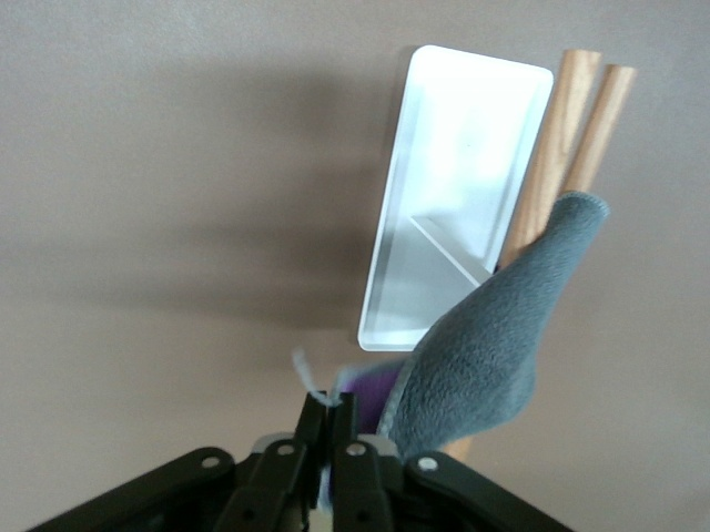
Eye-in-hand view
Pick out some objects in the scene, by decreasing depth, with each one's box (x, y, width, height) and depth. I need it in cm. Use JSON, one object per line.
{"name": "white rectangular tray", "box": [358, 45, 194, 305], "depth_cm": 30.5}
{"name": "wooden stick", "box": [562, 65, 75, 127], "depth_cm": 21.4}
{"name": "wooden stick", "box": [499, 50, 102, 217], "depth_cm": 20.0}

